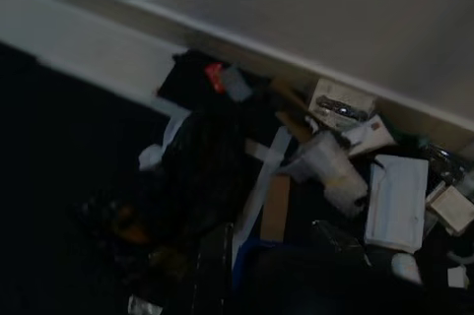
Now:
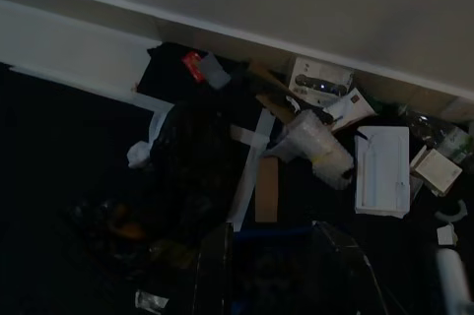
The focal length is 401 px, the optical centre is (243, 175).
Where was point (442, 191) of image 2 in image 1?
[458, 231]
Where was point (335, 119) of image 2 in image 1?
[353, 144]
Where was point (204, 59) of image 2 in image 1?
[227, 71]
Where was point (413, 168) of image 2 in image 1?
[429, 204]
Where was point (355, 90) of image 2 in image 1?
[376, 117]
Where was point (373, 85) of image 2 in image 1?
[395, 114]
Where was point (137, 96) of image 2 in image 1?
[156, 100]
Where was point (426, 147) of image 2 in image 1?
[444, 183]
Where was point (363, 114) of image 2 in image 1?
[382, 142]
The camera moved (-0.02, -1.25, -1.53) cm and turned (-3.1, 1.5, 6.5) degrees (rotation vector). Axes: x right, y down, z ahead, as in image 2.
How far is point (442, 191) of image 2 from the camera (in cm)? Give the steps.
In image 1: (458, 231)
Lens distortion: small
With the camera's turn undone = (458, 231) rotated by (3.1, -1.5, -6.5) degrees = (447, 185)
Parallax in y = 185 - 191 = -6 px, too small to triangulate
Depth ≈ 72.0 cm
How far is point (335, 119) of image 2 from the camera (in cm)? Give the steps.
In image 1: (353, 144)
Lens distortion: small
With the camera's turn undone = (353, 144) rotated by (3.1, -1.5, -6.5) degrees = (337, 111)
Parallax in y = 111 - 119 = -8 px, too small to triangulate
Depth ≈ 74.8 cm
